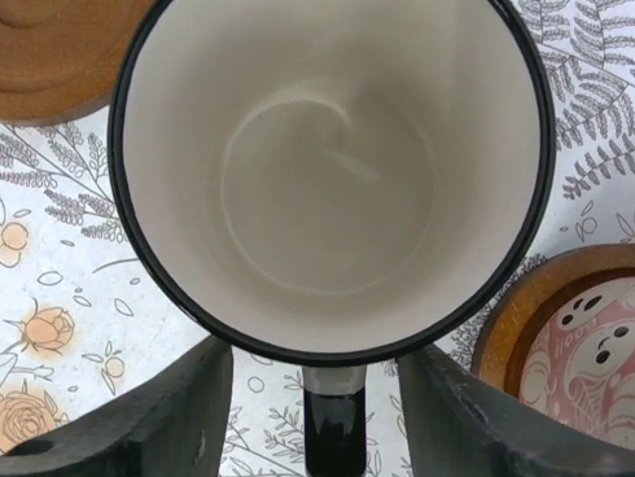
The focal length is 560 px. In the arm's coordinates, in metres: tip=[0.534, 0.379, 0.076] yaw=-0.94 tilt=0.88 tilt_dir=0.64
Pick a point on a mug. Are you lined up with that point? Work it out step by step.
Mug: pixel (333, 145)
Where the gripper would land if lowered straight down: (314, 343)
Gap right in the picture ≈ 0.006 m
Gap up in the picture ≈ 0.052 m
Picture right, in the arm's axes = (cos(yaw), sin(yaw)) = (cos(-0.94), sin(-0.94)) = (0.590, -0.808)
Picture up, in the arm's axes = (-sin(yaw), cos(yaw)) = (0.808, 0.590)
Move = gap right × picture right + gap up × picture up = 0.006 × (0.590, -0.808) + 0.052 × (0.808, 0.590) = (0.046, 0.026) m
Target = tip + move = (0.534, 0.379) + (0.046, 0.026) = (0.580, 0.405) m
Distance to move = √(0.046² + 0.026²) = 0.053 m
Lined up (within 0.02 m)? 0.053 ≥ 0.02, so no
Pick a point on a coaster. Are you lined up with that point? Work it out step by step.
Coaster: pixel (8, 27)
Where the gripper would land if lowered straight down: (314, 343)
Gap right in the picture ≈ -0.114 m
Gap up in the picture ≈ 0.110 m
Picture right, in the arm's axes = (cos(yaw), sin(yaw)) = (cos(-0.94), sin(-0.94)) = (0.590, -0.808)
Picture up, in the arm's axes = (-sin(yaw), cos(yaw)) = (0.808, 0.590)
Move = gap right × picture right + gap up × picture up = -0.114 × (0.590, -0.808) + 0.110 × (0.808, 0.590) = (0.022, 0.157) m
Target = tip + move = (0.534, 0.379) + (0.022, 0.157) = (0.556, 0.536) m
Distance to move = √(0.022² + 0.157²) = 0.159 m
Lined up (within 0.02 m)? 0.159 ≥ 0.02, so no
